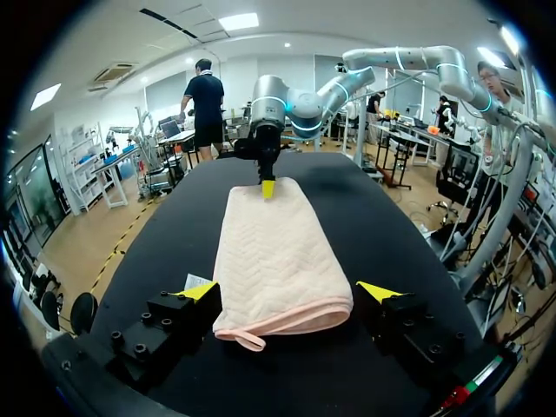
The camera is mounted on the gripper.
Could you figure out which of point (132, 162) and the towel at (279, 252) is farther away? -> Point (132, 162).
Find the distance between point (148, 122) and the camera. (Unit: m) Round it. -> Approximately 2.15 m.
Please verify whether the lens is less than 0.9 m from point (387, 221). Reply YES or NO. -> YES.
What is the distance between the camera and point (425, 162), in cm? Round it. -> Approximately 280 cm.
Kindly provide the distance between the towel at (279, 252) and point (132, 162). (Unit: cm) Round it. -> Approximately 389 cm.
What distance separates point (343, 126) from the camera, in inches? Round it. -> Approximately 116 in.
